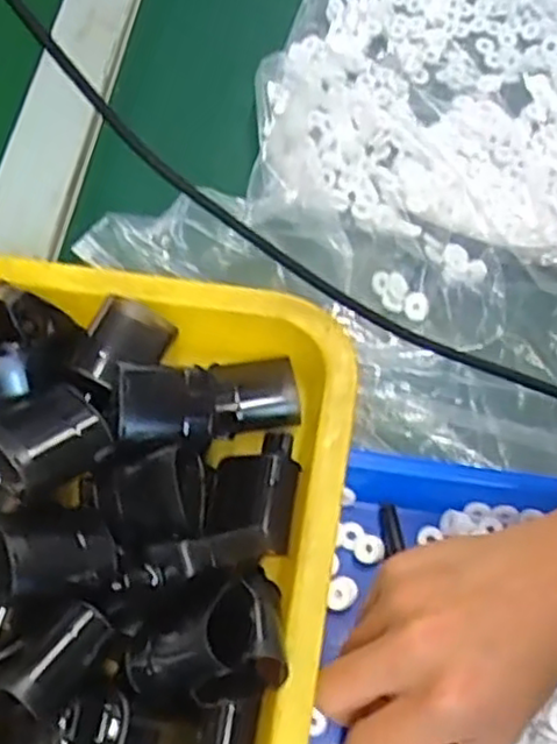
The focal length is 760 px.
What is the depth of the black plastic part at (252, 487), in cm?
34.8
